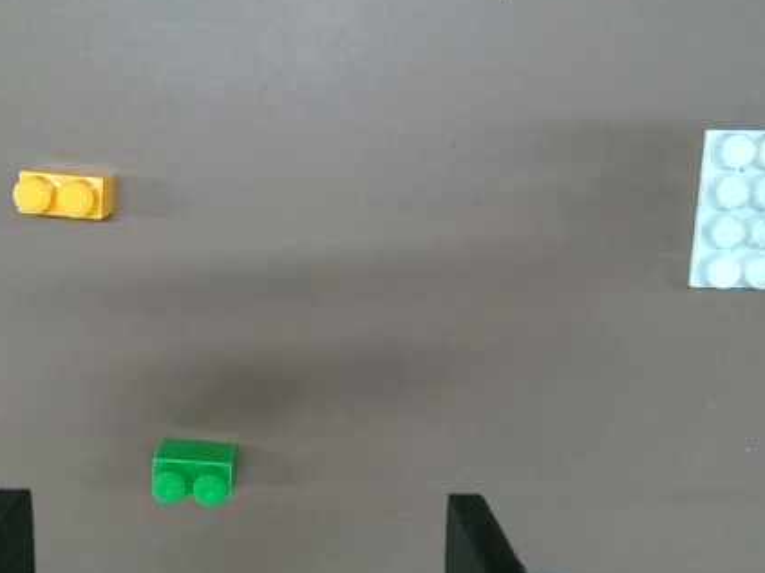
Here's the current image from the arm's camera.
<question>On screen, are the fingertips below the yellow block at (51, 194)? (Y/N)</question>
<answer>Y.</answer>
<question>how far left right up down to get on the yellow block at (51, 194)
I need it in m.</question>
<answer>Roughly 0.162 meters to the left and 0.067 meters up.</answer>
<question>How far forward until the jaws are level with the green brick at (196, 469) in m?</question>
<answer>Still 0.383 meters.</answer>
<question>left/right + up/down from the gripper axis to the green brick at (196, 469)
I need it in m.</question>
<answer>Aligning the claw with the green brick at (196, 469) in gripper coordinates takes 0.064 meters to the left and 0.153 meters down.</answer>
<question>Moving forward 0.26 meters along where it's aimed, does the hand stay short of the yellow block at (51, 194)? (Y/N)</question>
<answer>Y</answer>
